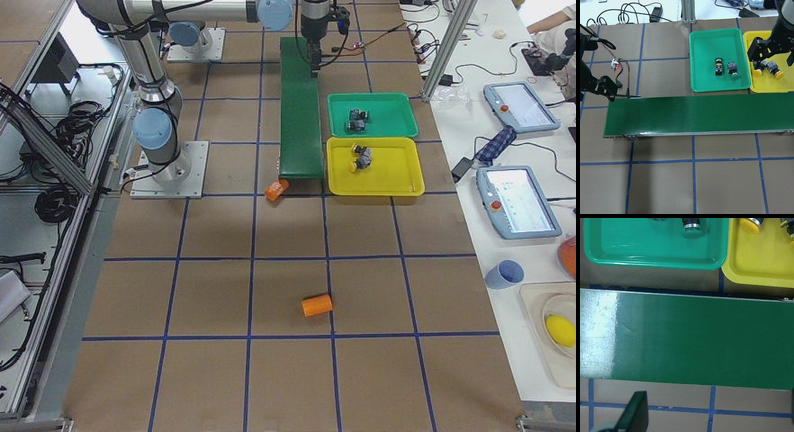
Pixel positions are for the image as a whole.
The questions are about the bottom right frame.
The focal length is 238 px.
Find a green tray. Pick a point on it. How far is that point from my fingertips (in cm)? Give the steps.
Where the fingertips would meet: pixel (718, 395), depth ≈ 16.0 cm
Green tray: pixel (613, 248), depth ≈ 43.2 cm
Forward = object depth − fingertip depth = 43.2 − 16.0 = 27.2 cm
Right of the fingertips ≈ -17.0 cm
Down from the fingertips ≈ -16.8 cm
Straight-line distance = √(forward² + right² + down²) = √(27.2² + (-17.0)² + (-16.8)²) = 36.2 cm
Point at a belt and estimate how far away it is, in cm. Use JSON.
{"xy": [689, 340], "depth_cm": 38.9}
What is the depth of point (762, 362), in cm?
39.3
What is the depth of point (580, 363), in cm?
39.4
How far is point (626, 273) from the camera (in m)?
0.443
